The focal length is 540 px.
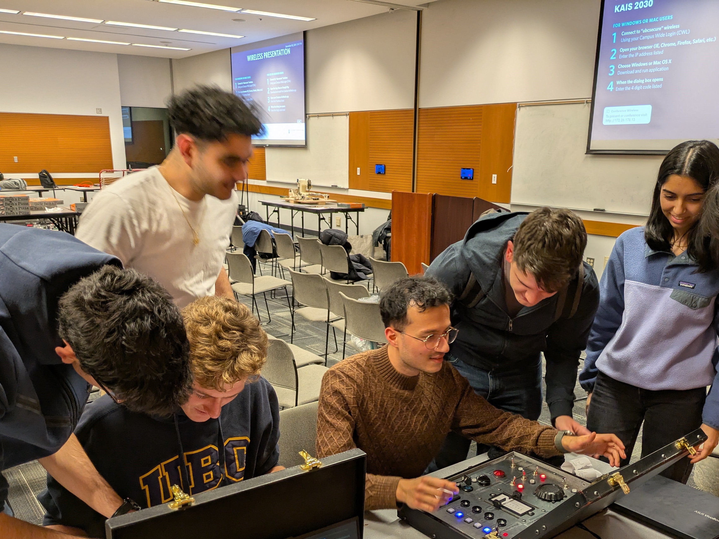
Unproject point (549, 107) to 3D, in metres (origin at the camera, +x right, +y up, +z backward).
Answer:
(2.06, 1.76, -5.72)

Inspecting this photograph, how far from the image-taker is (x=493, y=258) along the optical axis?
154 centimetres

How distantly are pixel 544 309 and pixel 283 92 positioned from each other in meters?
8.71

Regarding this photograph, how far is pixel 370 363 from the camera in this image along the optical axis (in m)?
1.50

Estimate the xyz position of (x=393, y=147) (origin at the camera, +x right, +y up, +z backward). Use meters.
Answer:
(0.49, 1.75, -7.65)

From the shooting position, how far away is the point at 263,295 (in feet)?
18.2

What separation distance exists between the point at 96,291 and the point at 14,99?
40.6 ft

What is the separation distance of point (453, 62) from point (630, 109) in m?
2.43

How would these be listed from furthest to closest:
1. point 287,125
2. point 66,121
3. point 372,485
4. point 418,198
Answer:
1. point 66,121
2. point 287,125
3. point 418,198
4. point 372,485

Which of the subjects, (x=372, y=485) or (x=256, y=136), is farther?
(x=256, y=136)

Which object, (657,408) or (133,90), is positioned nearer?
(657,408)

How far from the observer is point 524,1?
228 inches

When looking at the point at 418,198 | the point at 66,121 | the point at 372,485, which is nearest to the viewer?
the point at 372,485

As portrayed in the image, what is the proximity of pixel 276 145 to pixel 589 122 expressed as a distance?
19.4 ft

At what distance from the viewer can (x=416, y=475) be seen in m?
1.54

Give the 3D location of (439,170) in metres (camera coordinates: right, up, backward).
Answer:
(1.07, 1.32, -7.11)

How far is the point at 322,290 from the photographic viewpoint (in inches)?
144

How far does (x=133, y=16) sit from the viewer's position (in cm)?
789

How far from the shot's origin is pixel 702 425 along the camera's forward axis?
4.89 feet

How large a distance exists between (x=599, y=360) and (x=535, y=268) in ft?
1.78

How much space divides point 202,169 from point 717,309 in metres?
1.51

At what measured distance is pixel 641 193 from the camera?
507 centimetres

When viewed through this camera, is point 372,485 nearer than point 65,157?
Yes
